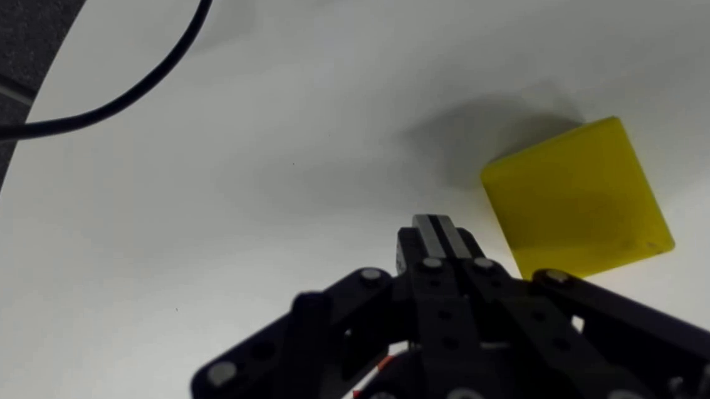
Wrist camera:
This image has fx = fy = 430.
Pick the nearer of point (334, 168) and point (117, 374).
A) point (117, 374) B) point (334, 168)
B

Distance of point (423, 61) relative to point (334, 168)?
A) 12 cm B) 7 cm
B

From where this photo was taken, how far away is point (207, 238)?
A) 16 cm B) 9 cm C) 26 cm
C

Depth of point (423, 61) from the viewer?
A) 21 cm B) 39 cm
A

